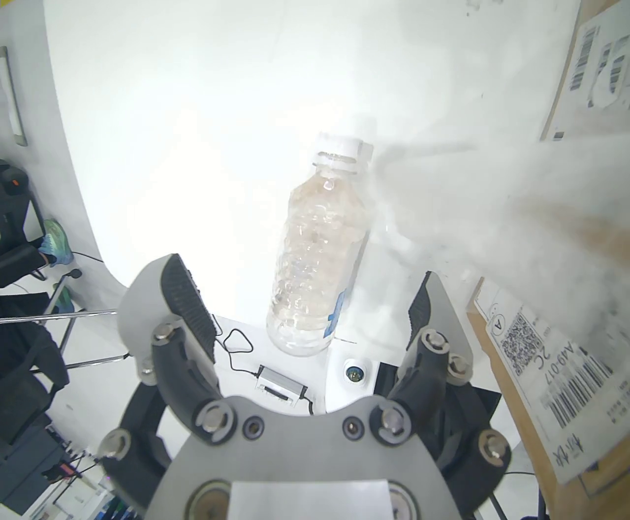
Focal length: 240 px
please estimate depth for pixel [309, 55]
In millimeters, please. 163 mm
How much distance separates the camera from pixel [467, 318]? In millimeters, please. 216 mm
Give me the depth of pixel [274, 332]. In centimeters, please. 20.4 cm
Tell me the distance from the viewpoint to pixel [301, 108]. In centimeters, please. 18.0 cm
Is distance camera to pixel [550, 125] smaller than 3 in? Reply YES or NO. NO
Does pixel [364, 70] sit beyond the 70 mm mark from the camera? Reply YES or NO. YES
